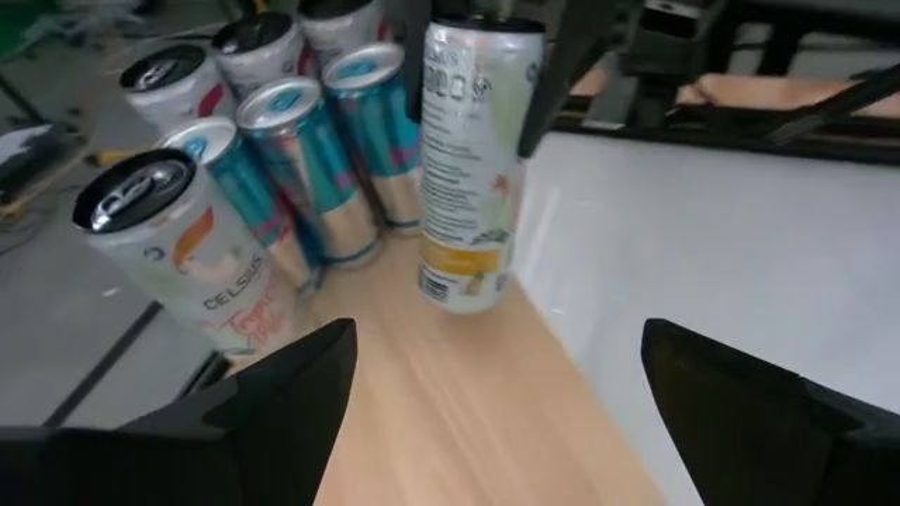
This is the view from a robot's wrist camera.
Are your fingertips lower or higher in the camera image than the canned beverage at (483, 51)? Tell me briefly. In the camera image, the fingertips appear lower than the canned beverage at (483, 51).
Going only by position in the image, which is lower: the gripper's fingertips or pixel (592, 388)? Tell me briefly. In the image, pixel (592, 388) appears lower than the gripper's fingertips.
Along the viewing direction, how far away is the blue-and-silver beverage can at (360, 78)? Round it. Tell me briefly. 11 inches.
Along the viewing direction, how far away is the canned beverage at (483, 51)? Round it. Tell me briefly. 7 inches.
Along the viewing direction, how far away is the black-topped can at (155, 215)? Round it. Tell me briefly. 7 inches.
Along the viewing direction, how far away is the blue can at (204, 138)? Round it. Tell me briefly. 10 inches.
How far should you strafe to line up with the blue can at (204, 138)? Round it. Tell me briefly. Just about 6 inches to the left.
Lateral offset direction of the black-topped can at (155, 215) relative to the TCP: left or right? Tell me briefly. Easy: left.
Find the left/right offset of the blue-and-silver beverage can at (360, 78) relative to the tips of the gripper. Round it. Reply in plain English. 3 inches to the left to line up with the blue-and-silver beverage can at (360, 78).
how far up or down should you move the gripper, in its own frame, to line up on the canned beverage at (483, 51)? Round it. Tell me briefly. Go 3 inches up.
